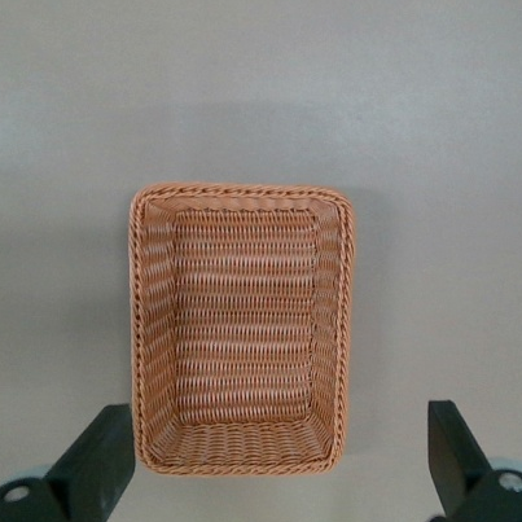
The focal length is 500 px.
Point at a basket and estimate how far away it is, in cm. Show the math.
Pixel: (240, 268)
Endpoints: (241, 185), (241, 474)
Apparent size = 474 - 185 = 289 px
Real size ≈ 33.3 cm
Distance = focal length · real size / apparent size = 500 · 33.3 / 289 = 57.6 cm
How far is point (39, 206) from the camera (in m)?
0.594
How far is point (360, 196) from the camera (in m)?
0.608
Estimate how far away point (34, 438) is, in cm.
62.8
